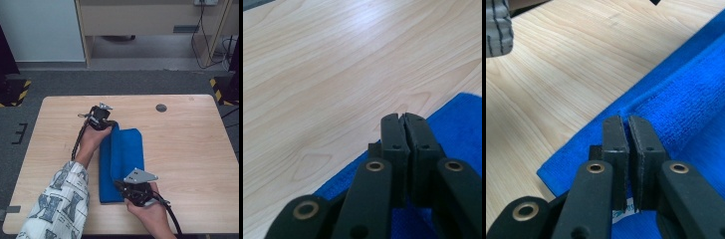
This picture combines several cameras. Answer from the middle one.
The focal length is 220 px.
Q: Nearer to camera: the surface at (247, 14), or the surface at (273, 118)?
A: the surface at (273, 118)
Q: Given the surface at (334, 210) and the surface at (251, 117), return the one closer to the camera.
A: the surface at (334, 210)
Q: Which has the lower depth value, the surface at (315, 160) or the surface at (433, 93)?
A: the surface at (315, 160)
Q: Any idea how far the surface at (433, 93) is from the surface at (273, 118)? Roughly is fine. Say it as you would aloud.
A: five inches
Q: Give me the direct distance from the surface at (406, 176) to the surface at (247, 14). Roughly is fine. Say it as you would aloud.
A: ten inches
